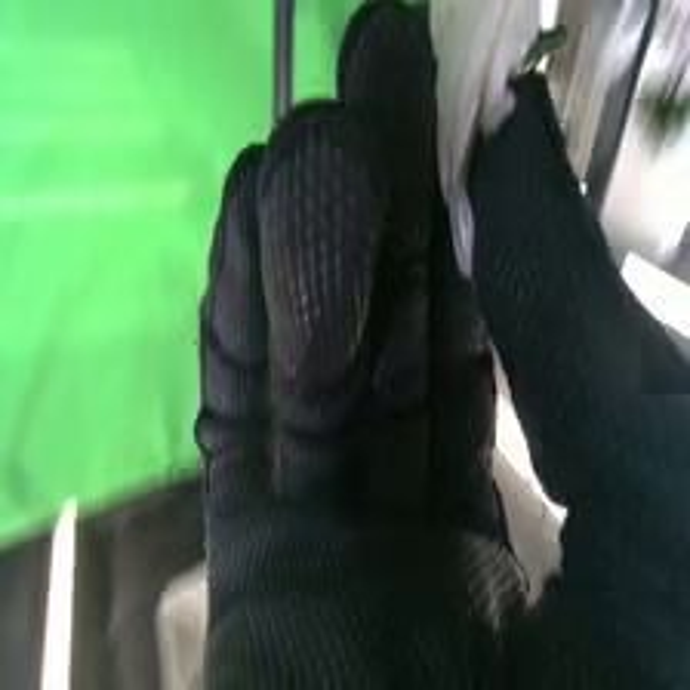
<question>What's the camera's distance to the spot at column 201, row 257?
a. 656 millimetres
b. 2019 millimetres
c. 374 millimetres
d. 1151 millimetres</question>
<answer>d</answer>
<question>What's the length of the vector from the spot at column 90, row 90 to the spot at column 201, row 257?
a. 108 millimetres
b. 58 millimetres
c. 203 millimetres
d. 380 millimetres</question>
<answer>d</answer>
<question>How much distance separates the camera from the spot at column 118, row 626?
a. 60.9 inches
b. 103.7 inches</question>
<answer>b</answer>
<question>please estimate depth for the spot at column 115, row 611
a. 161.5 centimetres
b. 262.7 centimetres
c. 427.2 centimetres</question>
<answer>b</answer>
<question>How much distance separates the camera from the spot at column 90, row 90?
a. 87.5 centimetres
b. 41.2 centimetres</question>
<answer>a</answer>
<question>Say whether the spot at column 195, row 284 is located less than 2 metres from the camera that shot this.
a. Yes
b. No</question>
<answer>a</answer>
